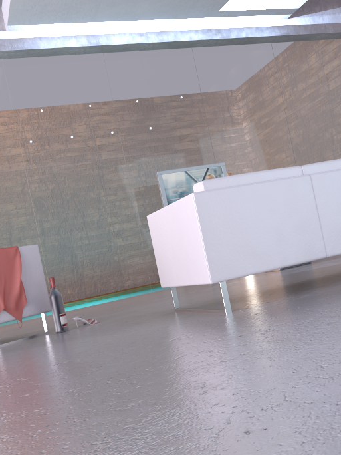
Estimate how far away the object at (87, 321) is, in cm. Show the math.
Opposite edges: (75, 321), (98, 321)
Physical size ≈ 18.1 cm
Size in pixels = 98 - 75 = 23 px
Focal length ≈ 590 px
Depth = focal length × physical size / size in pixels = 590 × 18.1 / 23 = 464.3 cm
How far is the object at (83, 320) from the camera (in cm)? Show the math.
Opposite edges: (73, 319), (96, 321)
Physical size ≈ 19.2 cm
Size in pixels = √((96 - 73)² + (321 - 319)²) = 23 px
Depth = focal length × physical size / size in pixels = 590 × 19.2 / 23 = 492.5 cm
